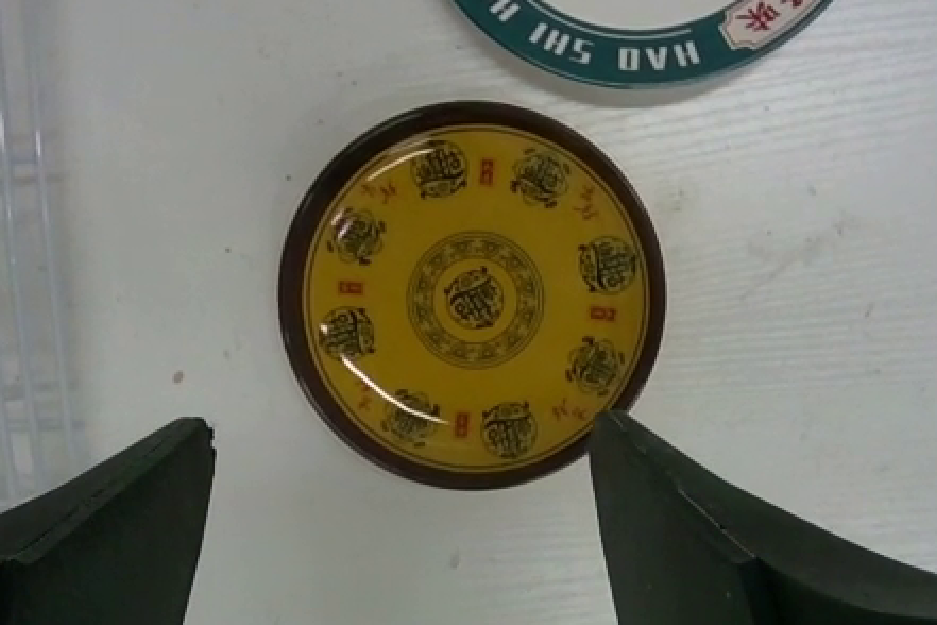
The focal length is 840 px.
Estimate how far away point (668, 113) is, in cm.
33.0
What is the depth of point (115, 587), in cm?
10.4
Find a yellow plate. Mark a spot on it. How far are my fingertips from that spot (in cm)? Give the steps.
Where the fingertips would meet: pixel (399, 434), depth: about 14.9 cm
Yellow plate: pixel (474, 277), depth: about 33.5 cm
Forward = object depth - fingertip depth = 33.5 - 14.9 = 18.6 cm
Right of the fingertips: about 2.3 cm
Down from the fingertips: about -3.8 cm
Total distance = sqrt(forward^2 + right^2 + down^2) = sqrt(18.6^2 + 2.3^2 + (-3.8)^2) = 19.1 cm
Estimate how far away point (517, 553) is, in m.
0.353
